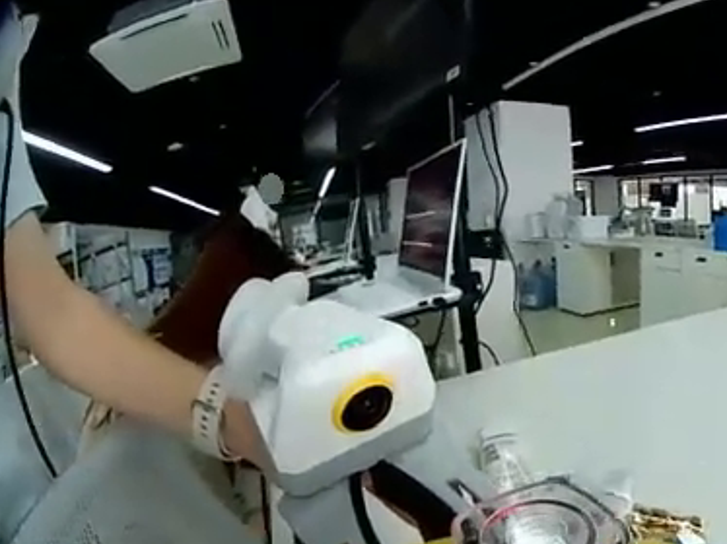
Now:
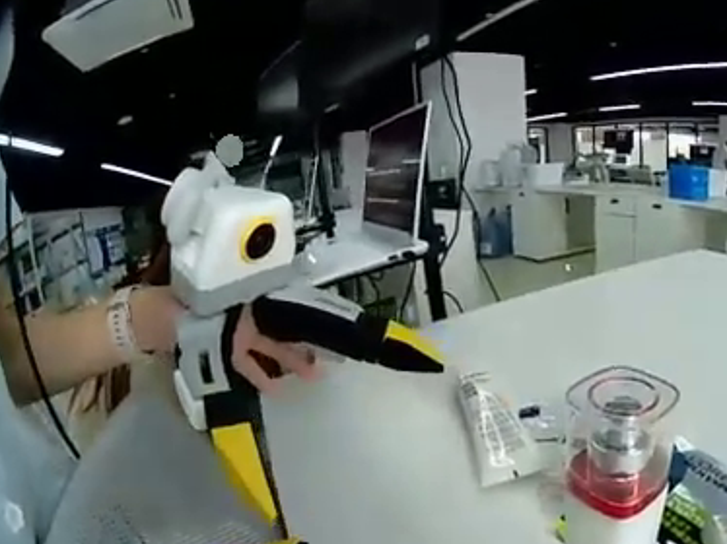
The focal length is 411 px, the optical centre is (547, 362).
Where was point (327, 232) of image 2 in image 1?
[367, 275]
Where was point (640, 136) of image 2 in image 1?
[685, 189]
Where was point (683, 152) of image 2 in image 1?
[726, 205]
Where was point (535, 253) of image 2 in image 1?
[579, 307]
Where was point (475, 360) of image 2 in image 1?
[503, 420]
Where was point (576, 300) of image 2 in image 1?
[616, 356]
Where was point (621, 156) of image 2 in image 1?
[666, 209]
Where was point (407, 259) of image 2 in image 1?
[438, 306]
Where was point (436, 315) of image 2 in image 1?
[470, 366]
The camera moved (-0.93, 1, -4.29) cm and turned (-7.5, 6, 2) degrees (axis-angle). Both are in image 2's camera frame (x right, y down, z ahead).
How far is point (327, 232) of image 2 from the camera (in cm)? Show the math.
Match in image 1: (367, 275)
Lens distortion: too large to triangulate
Estimated depth: about 137.6 cm
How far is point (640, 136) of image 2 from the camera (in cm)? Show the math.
Match in image 1: (685, 189)
Lens distortion: too large to triangulate
Estimated depth: about 509.8 cm
